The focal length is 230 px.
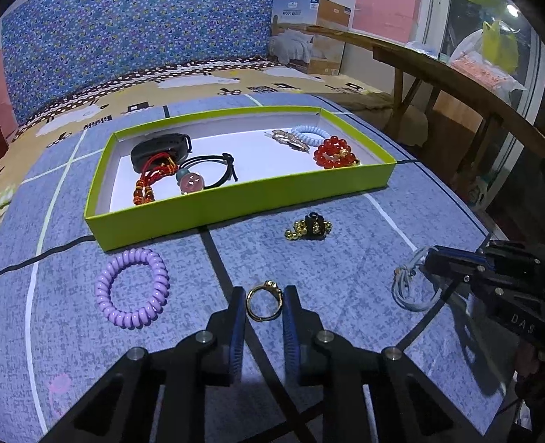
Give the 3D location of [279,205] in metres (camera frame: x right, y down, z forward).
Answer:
(0.006, -0.013, 0.178)

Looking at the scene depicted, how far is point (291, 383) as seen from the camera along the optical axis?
9.3 cm

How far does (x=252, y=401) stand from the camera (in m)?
0.084

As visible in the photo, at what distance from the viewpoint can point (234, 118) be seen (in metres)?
0.260

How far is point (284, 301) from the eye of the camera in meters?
0.114

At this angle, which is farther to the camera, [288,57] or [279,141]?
[288,57]

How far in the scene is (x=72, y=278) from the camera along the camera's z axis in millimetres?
111

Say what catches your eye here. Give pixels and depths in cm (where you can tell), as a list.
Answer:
- purple coil hair tie (132, 288)
- cardboard box (311, 36)
- gold ring (264, 304)
- black-and-gold bell charm (309, 229): 16.1 cm
- patterned blue headboard (138, 40)
- wooden table (447, 77)

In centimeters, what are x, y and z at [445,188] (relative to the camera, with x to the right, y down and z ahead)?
(25.9, -5.3, 26.4)

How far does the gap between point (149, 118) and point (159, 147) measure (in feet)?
0.532

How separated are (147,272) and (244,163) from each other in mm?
140

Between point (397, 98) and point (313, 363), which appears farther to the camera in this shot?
point (397, 98)

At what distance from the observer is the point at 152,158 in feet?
0.593

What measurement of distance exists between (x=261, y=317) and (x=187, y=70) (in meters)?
1.287

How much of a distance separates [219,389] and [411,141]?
1.219 m

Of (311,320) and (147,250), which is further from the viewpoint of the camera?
(147,250)

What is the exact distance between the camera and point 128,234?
13.2 centimetres

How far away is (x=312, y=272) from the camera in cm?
14.4
